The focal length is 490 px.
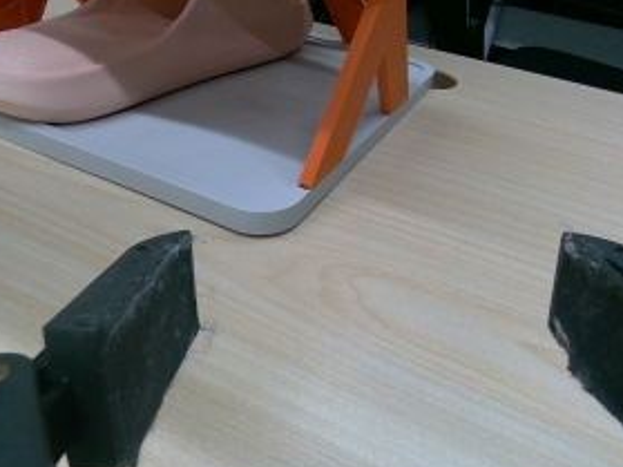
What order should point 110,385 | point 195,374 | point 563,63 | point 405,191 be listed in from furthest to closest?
point 563,63 → point 405,191 → point 195,374 → point 110,385

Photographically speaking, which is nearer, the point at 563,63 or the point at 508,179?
the point at 508,179

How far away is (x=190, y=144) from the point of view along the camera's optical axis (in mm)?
256

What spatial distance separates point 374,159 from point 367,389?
0.16 metres

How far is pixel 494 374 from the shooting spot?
16.8 centimetres

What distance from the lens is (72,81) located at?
0.832ft

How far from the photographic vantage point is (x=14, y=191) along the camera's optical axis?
23.1cm

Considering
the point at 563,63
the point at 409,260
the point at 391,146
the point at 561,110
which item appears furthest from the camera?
the point at 563,63

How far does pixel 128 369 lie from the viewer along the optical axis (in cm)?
7.0

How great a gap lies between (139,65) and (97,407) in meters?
0.25

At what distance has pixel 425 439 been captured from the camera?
0.15 m

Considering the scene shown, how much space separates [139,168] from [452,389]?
169 millimetres

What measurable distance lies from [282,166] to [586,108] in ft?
0.91

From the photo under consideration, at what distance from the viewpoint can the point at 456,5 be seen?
2.02 metres

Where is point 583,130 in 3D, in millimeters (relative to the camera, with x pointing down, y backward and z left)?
(-74, -340, -197)

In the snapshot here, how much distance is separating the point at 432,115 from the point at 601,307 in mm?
279

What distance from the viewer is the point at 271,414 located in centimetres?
15.1

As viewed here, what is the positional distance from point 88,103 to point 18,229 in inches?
3.35

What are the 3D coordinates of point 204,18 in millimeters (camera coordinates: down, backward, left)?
(-135, -304, 67)

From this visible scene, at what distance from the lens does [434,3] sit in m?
2.10

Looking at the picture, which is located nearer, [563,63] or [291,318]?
[291,318]

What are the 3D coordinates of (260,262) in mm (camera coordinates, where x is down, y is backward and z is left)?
(12, -205, 21)

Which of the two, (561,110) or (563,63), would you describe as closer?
(561,110)
